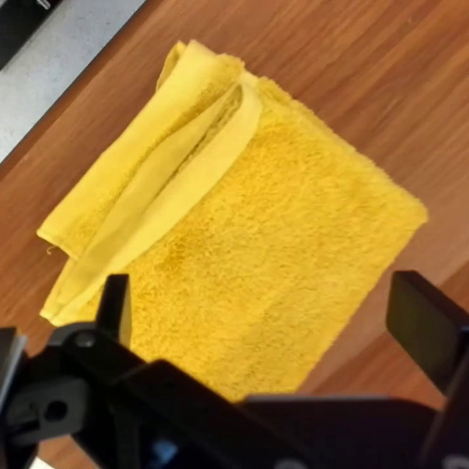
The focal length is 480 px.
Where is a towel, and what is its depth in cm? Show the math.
Pixel: (229, 204)
Opposite edges: (100, 156), (338, 333)
Size in pixels = √((338 - 100)² + (333 - 156)²) = 297 px
Real size ≈ 18.3 cm
Depth = focal length · real size / size in pixels = 480 · 18.3 / 297 = 29.6 cm
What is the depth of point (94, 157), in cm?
27.3
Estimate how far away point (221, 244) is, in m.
0.281
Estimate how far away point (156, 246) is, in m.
0.275
